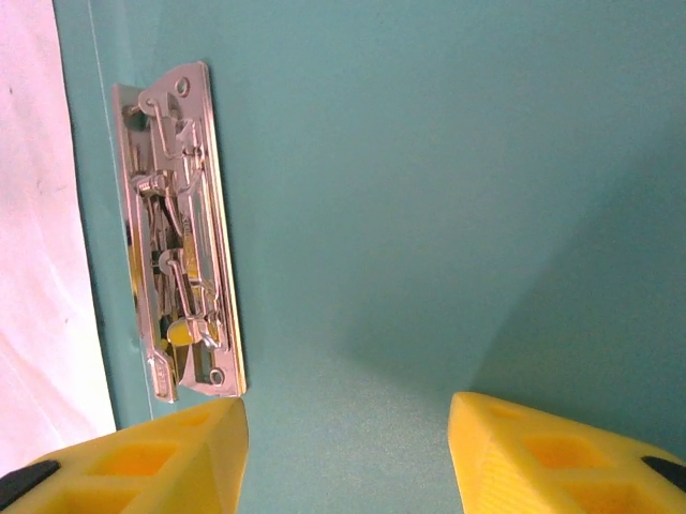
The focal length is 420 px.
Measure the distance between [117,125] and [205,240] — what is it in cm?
4.5

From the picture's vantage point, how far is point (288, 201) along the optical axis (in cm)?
10.9

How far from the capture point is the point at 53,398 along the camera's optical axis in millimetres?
188

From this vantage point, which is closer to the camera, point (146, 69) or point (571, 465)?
point (571, 465)

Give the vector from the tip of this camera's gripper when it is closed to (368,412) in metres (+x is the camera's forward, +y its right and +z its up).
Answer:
(0.011, 0.005, -0.003)

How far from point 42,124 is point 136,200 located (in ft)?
0.28

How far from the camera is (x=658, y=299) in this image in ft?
0.24

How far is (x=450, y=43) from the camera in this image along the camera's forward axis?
0.09 metres

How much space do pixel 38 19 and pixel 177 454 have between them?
0.18m

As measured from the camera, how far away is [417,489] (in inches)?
3.91

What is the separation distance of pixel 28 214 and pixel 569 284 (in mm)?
209

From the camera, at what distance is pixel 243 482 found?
0.13m

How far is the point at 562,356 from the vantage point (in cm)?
8.1

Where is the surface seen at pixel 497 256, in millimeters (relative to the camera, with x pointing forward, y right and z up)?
(85, 31, 0)

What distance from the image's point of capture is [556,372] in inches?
3.20

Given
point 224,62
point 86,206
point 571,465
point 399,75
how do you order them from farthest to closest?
1. point 86,206
2. point 224,62
3. point 399,75
4. point 571,465

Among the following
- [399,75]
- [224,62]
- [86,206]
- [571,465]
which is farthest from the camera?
[86,206]

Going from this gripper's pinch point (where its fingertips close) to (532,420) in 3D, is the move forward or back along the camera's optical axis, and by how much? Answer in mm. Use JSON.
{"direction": "back", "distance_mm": 18}

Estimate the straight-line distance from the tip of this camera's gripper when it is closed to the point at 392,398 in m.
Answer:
0.01

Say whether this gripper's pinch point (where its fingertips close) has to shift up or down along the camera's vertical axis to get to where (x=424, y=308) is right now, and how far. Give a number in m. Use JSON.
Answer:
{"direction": "up", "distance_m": 0.024}

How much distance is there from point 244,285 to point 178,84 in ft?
0.20

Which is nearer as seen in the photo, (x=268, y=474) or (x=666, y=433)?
(x=666, y=433)

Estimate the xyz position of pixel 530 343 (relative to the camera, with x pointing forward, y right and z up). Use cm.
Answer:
(8.3, 3.7, -1.7)

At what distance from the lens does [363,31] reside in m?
0.09

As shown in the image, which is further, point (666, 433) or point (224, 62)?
point (224, 62)

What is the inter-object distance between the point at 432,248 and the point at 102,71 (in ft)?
0.43

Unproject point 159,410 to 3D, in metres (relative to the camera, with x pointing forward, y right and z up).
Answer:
(0.147, -0.066, -0.054)
